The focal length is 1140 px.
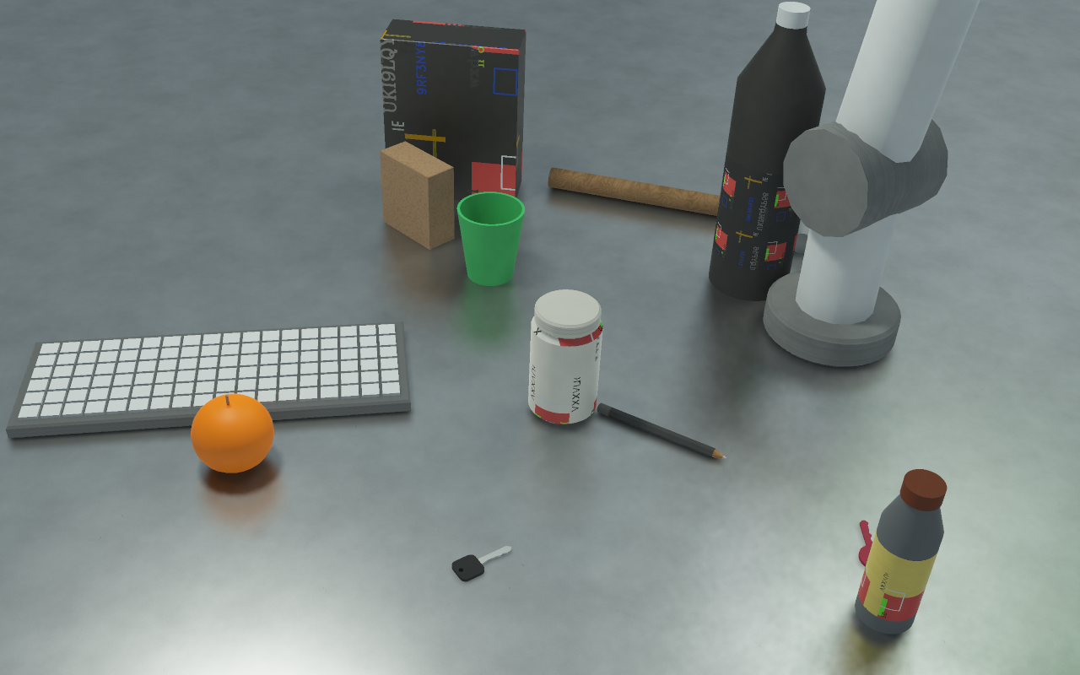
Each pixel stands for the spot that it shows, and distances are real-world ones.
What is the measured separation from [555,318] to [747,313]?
30.3 centimetres

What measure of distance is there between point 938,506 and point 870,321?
1.223 ft

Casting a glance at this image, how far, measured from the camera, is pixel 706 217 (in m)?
1.384

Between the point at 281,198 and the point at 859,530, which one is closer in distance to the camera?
the point at 859,530

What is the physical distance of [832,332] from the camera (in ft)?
3.735

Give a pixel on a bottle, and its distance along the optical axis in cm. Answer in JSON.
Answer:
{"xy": [758, 156], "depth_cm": 114.3}

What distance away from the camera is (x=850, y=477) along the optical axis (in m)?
1.019

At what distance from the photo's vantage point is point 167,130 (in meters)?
1.520

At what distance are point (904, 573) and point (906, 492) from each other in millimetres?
68

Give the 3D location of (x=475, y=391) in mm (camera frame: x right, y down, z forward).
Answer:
(-62, 52, 1099)

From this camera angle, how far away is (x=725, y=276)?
1239mm

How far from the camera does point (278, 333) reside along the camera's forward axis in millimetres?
1134

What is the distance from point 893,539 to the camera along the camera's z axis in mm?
827

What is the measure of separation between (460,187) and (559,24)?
0.610m

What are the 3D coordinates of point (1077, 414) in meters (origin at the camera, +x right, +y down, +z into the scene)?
(0.519, 0.075, 1.102)

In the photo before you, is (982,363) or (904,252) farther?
(904,252)

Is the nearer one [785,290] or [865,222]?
[865,222]

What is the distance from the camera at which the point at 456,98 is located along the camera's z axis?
1318mm

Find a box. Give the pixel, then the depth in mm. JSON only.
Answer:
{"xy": [457, 99], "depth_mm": 1318}
